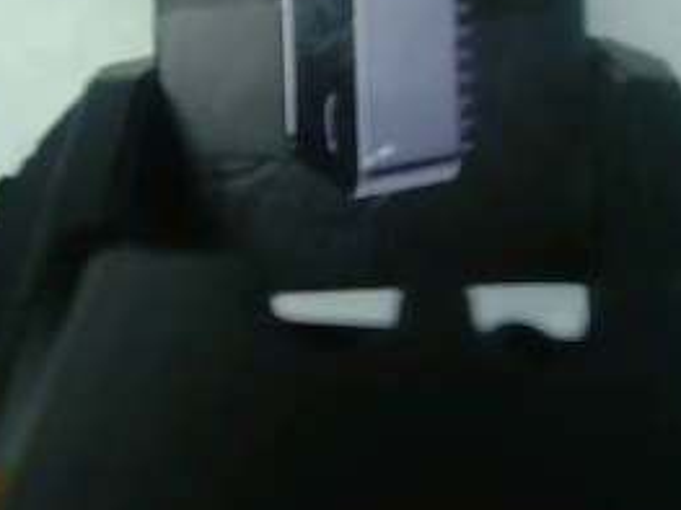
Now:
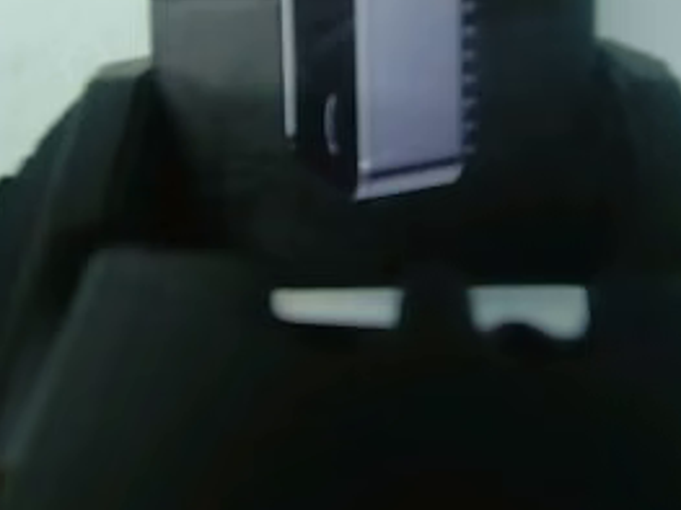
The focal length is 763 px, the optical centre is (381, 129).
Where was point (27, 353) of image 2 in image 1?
on the gripper
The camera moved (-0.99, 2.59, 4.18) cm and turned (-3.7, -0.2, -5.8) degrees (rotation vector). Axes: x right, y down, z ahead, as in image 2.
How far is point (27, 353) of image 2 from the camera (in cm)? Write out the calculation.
Same point in image 1: it moves with the camera, so can't triangulate
Estimated depth ≈ 6.5 cm
